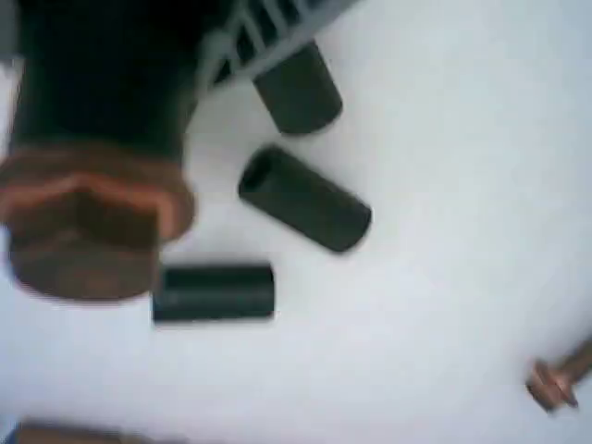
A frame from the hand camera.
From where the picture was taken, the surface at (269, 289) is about 0.222 meters away.
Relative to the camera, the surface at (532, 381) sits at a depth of 0.199 meters.
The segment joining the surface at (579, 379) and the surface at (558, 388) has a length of 0.013 meters.
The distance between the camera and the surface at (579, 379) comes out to 0.195 meters.
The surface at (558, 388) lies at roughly 0.192 meters from the camera.
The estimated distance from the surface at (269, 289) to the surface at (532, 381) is 0.134 meters.
